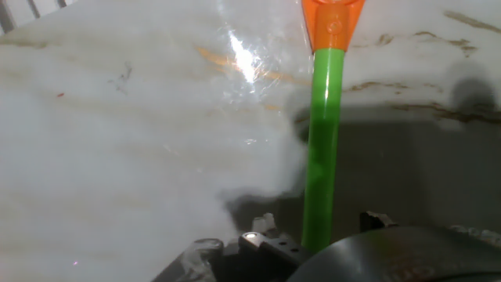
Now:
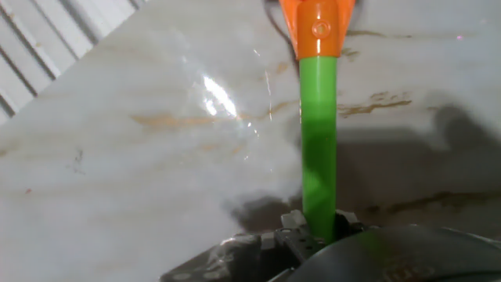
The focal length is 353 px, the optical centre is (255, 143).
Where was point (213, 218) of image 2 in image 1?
[251, 183]
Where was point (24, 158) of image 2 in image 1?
[64, 58]
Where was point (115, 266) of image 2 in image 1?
[133, 203]
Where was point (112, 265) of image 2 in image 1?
[130, 200]
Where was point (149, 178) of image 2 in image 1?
[194, 121]
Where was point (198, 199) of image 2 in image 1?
[241, 159]
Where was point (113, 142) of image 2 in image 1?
[166, 69]
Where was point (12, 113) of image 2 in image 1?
[64, 5]
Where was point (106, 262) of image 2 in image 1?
[125, 196]
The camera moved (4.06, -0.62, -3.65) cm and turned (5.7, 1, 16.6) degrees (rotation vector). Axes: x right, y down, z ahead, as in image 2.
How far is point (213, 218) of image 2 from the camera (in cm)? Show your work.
In image 1: (251, 183)
Lens distortion: small
Without the rotation = (251, 183) rotated by (-5.7, -1, -16.6) degrees = (262, 219)
Parallax in x = 262 − 213 = 49 px
Pixels from centre = 262 − 255 = 7 px
Depth = (focal length × move right − pixels from centre × move ahead) / parallax = (353 × 4.06 − 7 × (-3.65)) / 49 = (1433.18 − (-25.55)) / 49 = 1458.73 / 49 = 29.8 cm
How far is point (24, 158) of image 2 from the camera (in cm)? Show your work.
In image 1: (64, 58)
Lens distortion: small
Without the rotation = (64, 58) rotated by (-5.7, -1, -16.6) degrees = (47, 152)
Parallax in x = 47 − 24 = 23 px
Pixels from centre = 47 − 255 = -208 px
Depth = (focal length × move right − pixels from centre × move ahead) / parallax = (353 × 4.06 − (-208) × (-3.65)) / 23 = (1433.18 − 759.2) / 23 = 673.98 / 23 = 29.3 cm
